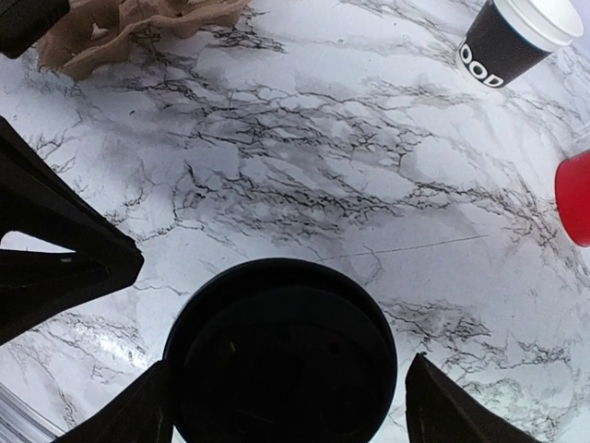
farther item, pixel (498, 137) vs pixel (528, 344): pixel (498, 137)
depth to pixel (296, 407): 8.9 centimeters
pixel (146, 45) camera depth: 25.2 centimeters
camera range to pixel (339, 385): 9.2 centimeters
pixel (329, 64) depth: 26.1 centimeters
